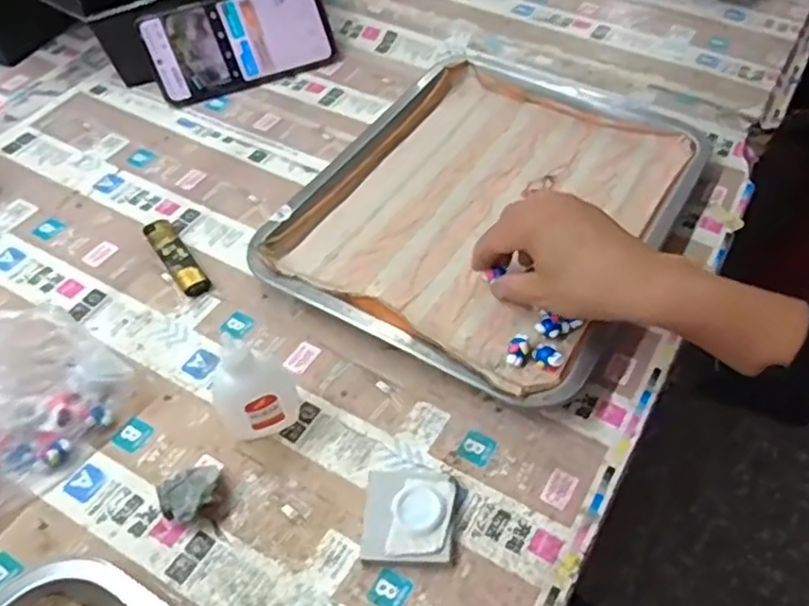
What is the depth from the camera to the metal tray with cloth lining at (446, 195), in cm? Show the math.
Edge pixels: (274, 214), (592, 371)
Actual size parallel to the image plane ≈ 28.2 cm
Size in pixels = √((592 - 274)² + (371 - 214)²) = 355 px
Focal length ≈ 680 px
Depth = focal length × actual size / size in pixels = 680 × 28.2 / 355 = 54.0 cm
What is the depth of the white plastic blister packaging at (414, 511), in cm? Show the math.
Edge pixels: (363, 516), (452, 516)
Actual size parallel to the image plane ≈ 5.1 cm
Size in pixels = 452 - 363 = 89 px
Depth = focal length × actual size / size in pixels = 680 × 5.1 / 89 = 39.0 cm
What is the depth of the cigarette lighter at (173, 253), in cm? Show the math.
Edge pixels: (153, 221), (201, 295)
Actual size parallel to the image plane ≈ 6.6 cm
Size in pixels = √((201 - 153)² + (295 - 221)²) = 88 px
Depth = focal length × actual size / size in pixels = 680 × 6.6 / 88 = 51.0 cm
